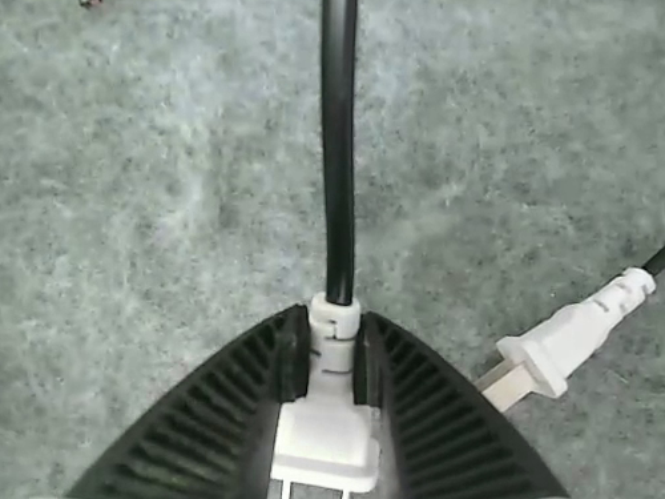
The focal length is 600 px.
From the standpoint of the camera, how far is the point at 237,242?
152mm

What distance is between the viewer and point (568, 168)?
14.7 cm

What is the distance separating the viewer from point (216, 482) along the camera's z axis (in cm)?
8.5

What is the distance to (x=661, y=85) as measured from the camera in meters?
0.144

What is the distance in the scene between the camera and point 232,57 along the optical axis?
5.76 inches

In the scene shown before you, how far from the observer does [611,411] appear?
15.6 cm

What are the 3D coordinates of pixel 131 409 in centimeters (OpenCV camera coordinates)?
(-5.2, 4.1, 16.0)

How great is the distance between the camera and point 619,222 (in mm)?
149

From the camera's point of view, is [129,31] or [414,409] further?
[129,31]

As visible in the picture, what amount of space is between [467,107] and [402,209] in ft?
0.097

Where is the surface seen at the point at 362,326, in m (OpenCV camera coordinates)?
(0.006, 0.016, 0.127)

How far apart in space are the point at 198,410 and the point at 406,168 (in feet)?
0.258

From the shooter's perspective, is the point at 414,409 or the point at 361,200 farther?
the point at 361,200

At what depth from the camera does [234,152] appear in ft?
0.489

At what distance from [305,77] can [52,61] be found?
0.062 m

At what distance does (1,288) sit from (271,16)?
0.317 ft

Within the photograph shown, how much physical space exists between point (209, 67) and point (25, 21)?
4.6cm

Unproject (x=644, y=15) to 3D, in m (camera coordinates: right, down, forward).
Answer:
(0.075, -0.056, 0.142)

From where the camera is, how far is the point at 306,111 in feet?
0.482

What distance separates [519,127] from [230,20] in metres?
0.075
